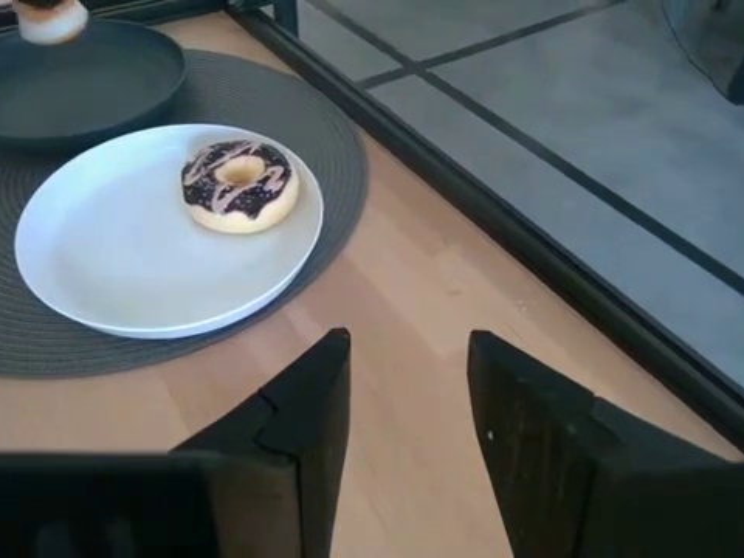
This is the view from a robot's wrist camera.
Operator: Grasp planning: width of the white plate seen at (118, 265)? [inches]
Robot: Close to 7.6 in.
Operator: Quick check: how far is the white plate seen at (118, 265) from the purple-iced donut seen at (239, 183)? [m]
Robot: Looks like 0.095 m.
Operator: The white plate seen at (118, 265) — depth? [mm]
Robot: Estimated at 324 mm.
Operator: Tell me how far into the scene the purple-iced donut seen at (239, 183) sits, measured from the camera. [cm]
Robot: The camera is 34.6 cm from the purple-iced donut seen at (239, 183).
